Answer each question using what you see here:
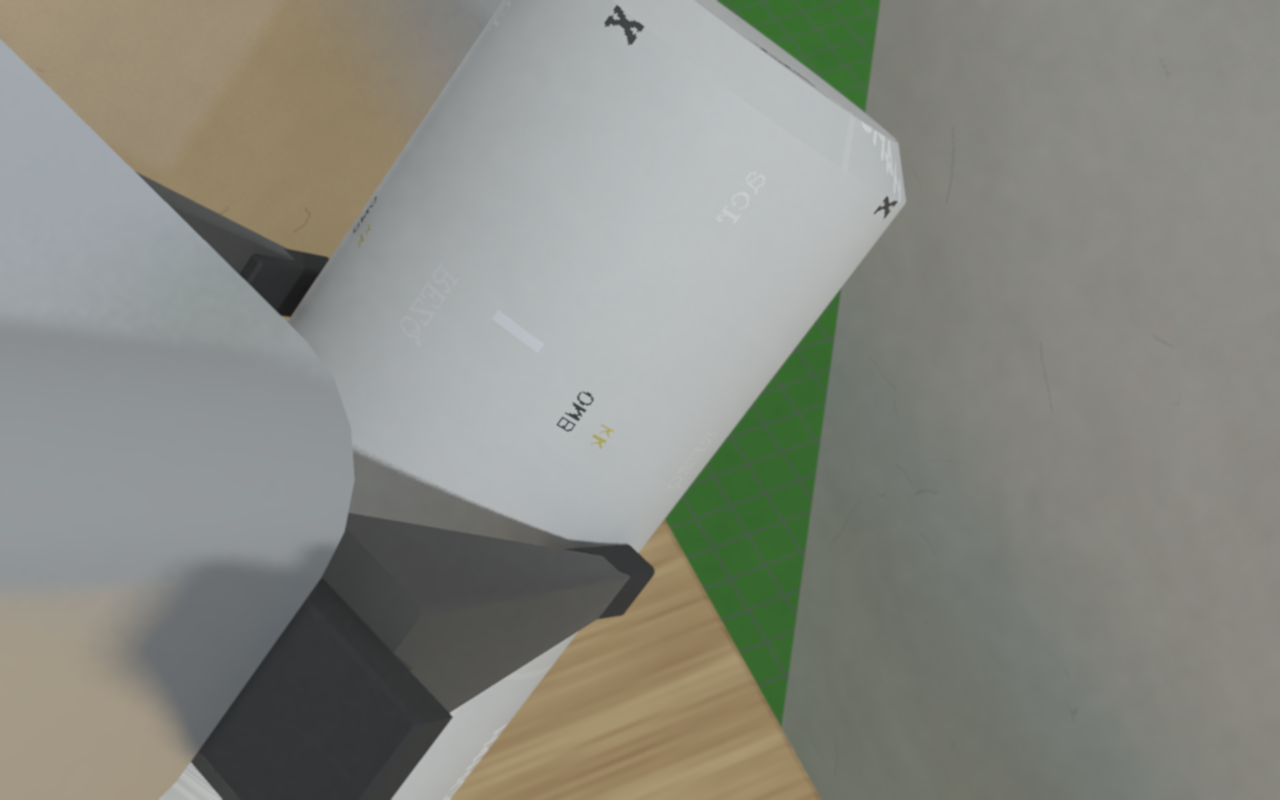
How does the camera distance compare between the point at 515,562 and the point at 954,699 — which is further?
the point at 954,699

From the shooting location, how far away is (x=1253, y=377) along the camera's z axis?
0.42 metres

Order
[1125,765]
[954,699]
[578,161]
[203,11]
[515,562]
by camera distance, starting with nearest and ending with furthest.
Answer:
[515,562]
[578,161]
[203,11]
[1125,765]
[954,699]

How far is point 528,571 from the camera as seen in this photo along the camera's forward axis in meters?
0.20

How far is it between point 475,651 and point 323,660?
3.4cm

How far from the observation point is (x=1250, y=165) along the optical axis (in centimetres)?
39.1

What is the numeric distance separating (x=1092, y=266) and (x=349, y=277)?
28.2 centimetres

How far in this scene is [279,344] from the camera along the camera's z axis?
15.6 centimetres

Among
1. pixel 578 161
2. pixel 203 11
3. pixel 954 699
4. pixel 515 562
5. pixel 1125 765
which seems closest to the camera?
pixel 515 562

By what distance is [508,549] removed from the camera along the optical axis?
203 mm

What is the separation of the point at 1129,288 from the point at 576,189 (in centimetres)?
27.1

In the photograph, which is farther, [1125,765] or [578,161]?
[1125,765]

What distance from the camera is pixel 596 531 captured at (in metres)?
0.24

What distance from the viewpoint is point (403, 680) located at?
15.9cm

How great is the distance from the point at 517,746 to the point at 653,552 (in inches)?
3.43

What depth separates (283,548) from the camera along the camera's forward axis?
0.496 ft

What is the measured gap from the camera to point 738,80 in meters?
0.22

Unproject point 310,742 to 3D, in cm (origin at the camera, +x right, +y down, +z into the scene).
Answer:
(-3.1, 3.2, 15.9)

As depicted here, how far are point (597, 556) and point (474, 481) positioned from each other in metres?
0.02

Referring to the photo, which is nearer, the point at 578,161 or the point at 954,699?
the point at 578,161

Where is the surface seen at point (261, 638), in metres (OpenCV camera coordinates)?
(-0.035, 0.022, 0.158)

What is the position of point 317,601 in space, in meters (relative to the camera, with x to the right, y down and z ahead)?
(-0.030, 0.019, 0.162)

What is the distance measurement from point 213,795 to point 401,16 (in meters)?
0.24
